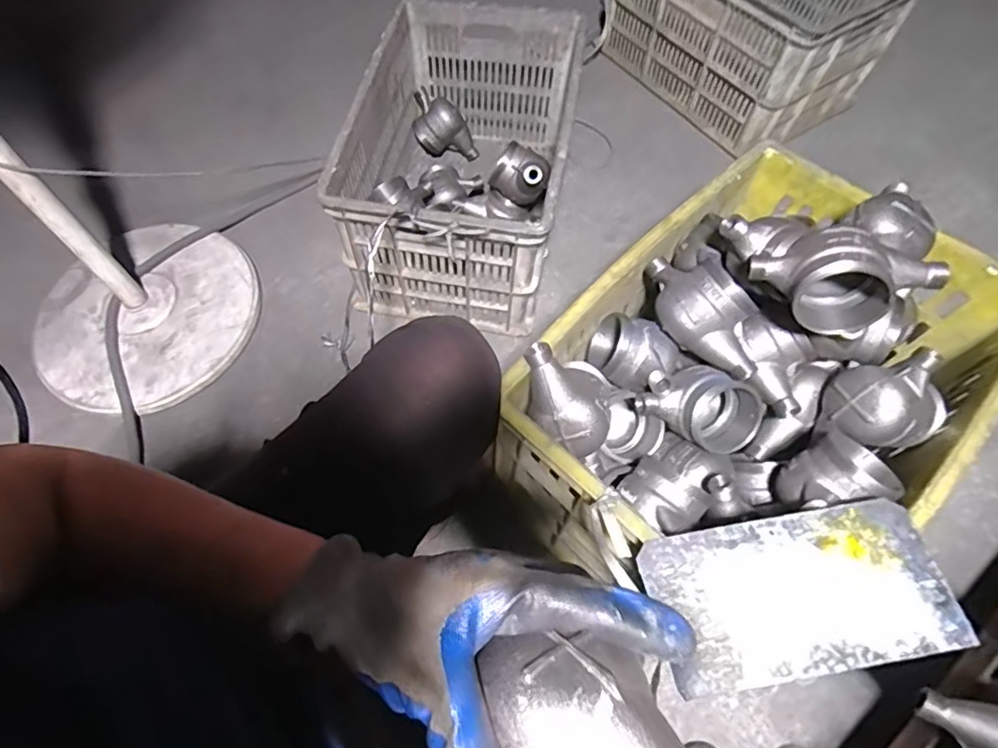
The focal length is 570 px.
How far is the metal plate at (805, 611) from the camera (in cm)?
47.0
